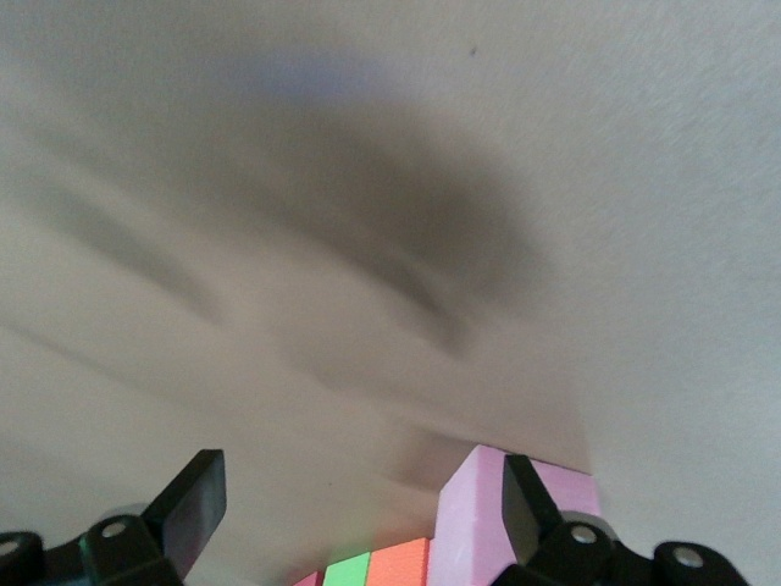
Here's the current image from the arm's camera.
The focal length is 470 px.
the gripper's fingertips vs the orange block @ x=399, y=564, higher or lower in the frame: higher
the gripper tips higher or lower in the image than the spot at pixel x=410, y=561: higher
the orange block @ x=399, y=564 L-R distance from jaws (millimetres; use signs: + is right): +14
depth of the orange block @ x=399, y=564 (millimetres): 311
